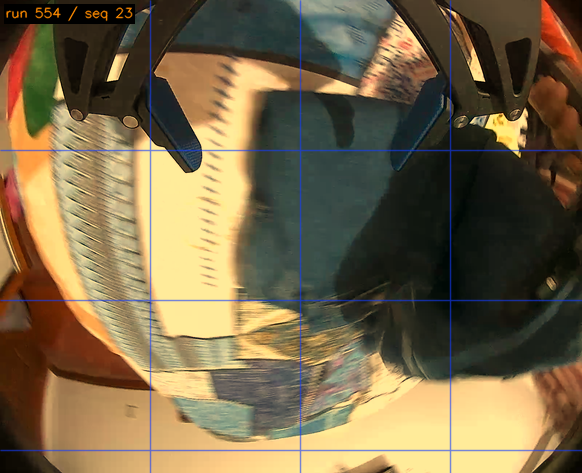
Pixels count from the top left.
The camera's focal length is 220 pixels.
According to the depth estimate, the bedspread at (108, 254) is 14.7 cm from the camera.
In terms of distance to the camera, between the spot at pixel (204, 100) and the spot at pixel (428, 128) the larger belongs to the spot at pixel (204, 100).
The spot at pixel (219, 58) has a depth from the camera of 10.8 cm.
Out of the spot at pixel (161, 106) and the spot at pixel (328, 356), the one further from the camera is the spot at pixel (328, 356).
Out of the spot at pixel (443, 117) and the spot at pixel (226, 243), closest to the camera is the spot at pixel (443, 117).
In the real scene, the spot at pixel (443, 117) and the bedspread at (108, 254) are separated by 24.6 cm, point to point.
